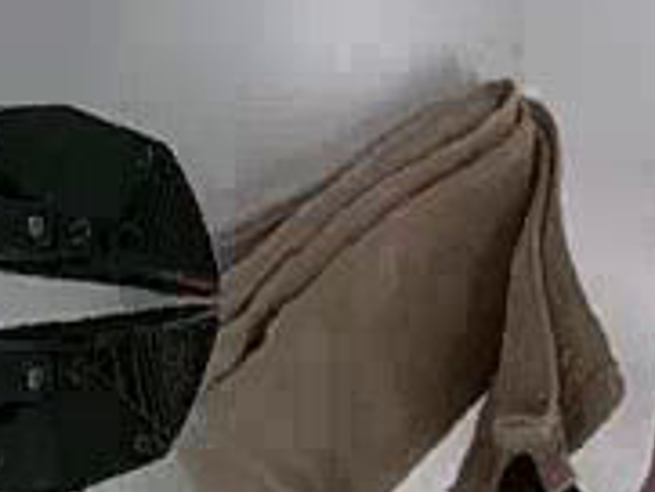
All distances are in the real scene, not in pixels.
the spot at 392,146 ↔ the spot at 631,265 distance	0.335 metres
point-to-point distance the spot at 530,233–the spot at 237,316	0.132 metres
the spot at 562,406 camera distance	0.346 metres
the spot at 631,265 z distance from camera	0.589 metres
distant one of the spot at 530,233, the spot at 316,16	The spot at 530,233
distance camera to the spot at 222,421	0.323 metres
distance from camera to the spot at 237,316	0.313 metres
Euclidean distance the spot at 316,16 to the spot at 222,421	0.161 metres
